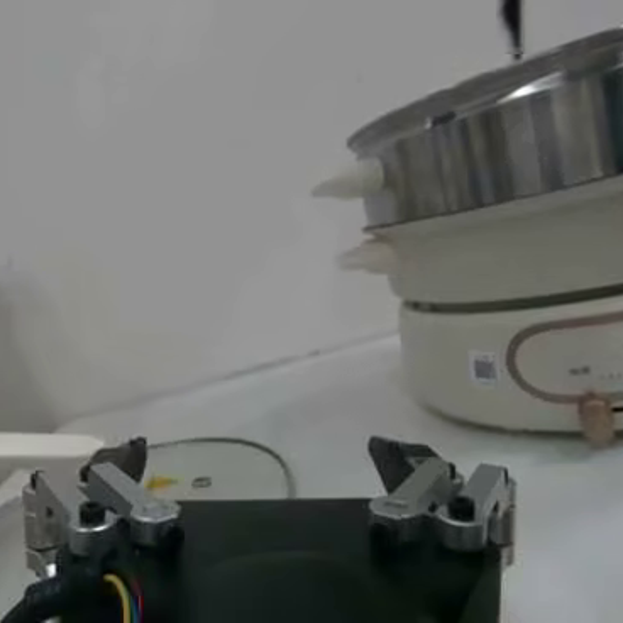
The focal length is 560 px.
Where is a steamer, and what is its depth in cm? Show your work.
Location: (581, 154)
Opposite edges: (531, 58), (613, 434)
Apparent size = √((613 - 531)² + (434 - 58)²) = 385 px
Physical size ≈ 21.3 cm
Depth = focal length × physical size / apparent size = 560 × 21.3 / 385 = 31.0 cm
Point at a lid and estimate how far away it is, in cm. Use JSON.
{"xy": [193, 459], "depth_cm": 49.5}
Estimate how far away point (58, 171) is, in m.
0.750
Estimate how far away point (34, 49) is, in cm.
72.9
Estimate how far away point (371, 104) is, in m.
0.707
